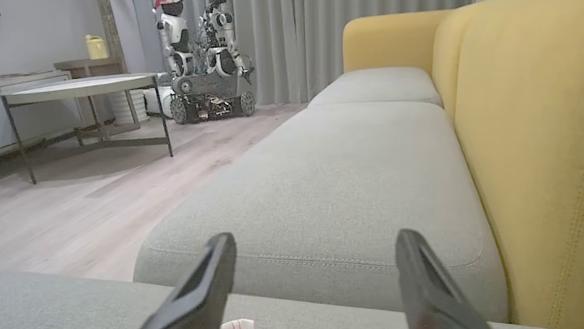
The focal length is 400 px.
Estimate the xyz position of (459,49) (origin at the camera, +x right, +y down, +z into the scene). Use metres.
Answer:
(0.585, -0.401, 1.423)

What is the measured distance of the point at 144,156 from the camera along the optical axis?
8.023 feet

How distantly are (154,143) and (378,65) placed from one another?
149.6cm

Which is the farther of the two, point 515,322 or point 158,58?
point 158,58

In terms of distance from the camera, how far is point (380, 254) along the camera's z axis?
518mm

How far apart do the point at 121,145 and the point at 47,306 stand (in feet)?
6.964

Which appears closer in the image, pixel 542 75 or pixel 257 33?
pixel 542 75

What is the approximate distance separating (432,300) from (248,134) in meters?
2.724

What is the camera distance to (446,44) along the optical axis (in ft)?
5.480

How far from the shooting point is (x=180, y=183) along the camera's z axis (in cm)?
191.5

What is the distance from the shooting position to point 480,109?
33.93 inches

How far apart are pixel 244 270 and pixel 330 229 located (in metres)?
0.135

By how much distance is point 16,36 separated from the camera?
2.740 meters

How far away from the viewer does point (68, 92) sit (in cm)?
200.4

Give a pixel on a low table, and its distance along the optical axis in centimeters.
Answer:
(73, 88), 202.0 centimeters

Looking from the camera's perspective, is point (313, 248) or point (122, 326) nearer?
point (122, 326)

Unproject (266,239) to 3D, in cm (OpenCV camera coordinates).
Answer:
(-3.8, 10.9, 57.5)

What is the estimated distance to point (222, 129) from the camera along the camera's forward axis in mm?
2998
